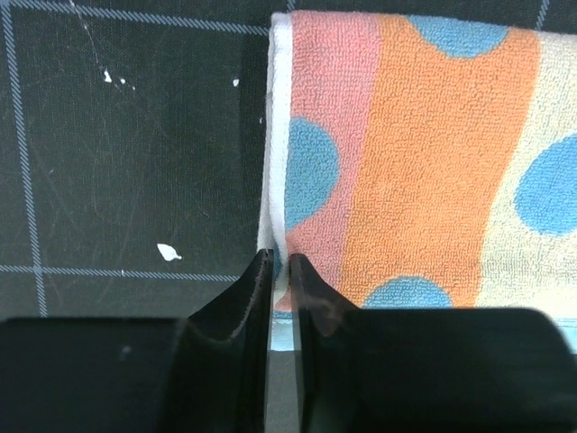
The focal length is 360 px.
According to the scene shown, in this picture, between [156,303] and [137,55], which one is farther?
[156,303]

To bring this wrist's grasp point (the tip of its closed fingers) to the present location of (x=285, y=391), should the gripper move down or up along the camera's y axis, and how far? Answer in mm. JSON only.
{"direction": "down", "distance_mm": 77}

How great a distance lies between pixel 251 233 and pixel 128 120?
0.070 m

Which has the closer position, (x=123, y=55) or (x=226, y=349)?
(x=226, y=349)

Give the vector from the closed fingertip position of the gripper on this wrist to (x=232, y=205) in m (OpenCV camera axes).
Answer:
(-0.022, -0.024, 0.009)

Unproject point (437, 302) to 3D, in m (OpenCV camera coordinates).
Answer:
(0.067, 0.038, 0.159)

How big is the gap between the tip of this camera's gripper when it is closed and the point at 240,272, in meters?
0.029

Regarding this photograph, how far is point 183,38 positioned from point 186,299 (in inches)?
4.53

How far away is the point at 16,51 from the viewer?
133 mm

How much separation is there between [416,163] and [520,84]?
49 millimetres

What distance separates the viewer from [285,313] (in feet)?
0.506

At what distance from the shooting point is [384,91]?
13.2 centimetres

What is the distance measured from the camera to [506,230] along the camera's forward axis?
154 millimetres

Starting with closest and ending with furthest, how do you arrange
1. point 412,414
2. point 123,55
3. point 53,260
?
point 412,414, point 123,55, point 53,260

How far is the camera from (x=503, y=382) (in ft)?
0.100

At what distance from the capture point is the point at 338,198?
143 millimetres

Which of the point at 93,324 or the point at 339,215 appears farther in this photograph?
the point at 339,215

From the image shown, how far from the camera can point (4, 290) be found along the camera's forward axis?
0.162 metres

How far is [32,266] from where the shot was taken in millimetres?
159

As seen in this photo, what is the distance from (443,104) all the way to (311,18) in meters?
0.059

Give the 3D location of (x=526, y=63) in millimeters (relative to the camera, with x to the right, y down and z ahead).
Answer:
(90, -59, 133)

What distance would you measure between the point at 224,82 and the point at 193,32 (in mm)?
21

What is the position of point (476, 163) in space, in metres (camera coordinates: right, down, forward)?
(0.076, -0.022, 0.144)

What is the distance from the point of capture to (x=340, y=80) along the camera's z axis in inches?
5.07

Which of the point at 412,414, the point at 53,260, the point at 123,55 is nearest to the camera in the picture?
the point at 412,414

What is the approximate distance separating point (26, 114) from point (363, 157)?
0.443ft

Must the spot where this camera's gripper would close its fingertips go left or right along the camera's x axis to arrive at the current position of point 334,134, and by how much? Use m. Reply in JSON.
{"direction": "right", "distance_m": 0.021}
